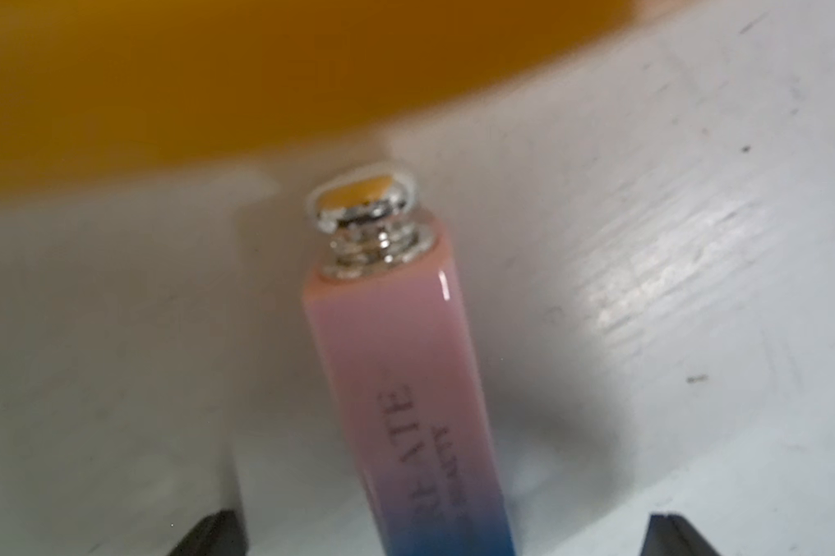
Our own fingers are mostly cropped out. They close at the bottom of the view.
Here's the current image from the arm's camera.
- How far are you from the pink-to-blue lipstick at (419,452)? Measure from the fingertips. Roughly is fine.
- 3 centimeters
